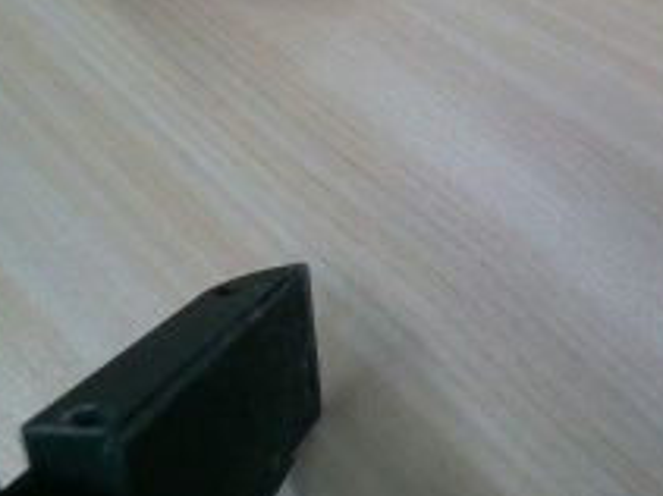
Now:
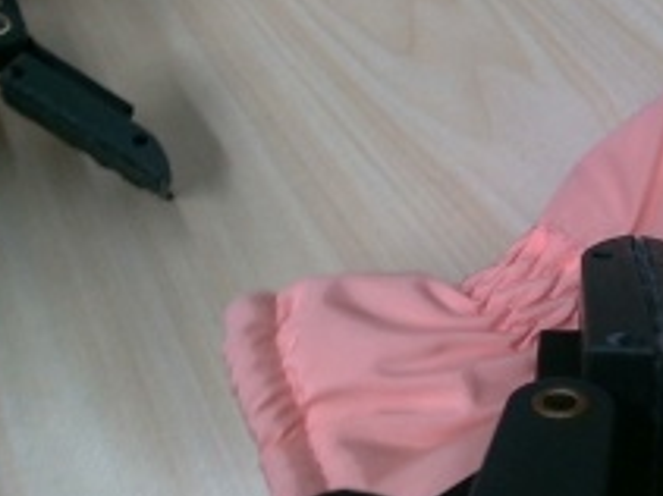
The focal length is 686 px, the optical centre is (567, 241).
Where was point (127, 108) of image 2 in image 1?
moved
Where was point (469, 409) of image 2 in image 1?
out of view
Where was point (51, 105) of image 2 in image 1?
moved
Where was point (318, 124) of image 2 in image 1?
out of view
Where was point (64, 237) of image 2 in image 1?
out of view
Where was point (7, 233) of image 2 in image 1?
out of view
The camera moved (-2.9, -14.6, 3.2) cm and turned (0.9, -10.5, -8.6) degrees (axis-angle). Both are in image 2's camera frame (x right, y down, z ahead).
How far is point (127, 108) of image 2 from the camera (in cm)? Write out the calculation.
In image 1: it moved, so can't triangulate
Depth ≈ 16.8 cm
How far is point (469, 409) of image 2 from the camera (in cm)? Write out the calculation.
In image 1: out of view, so can't triangulate
Depth ≈ 11.8 cm
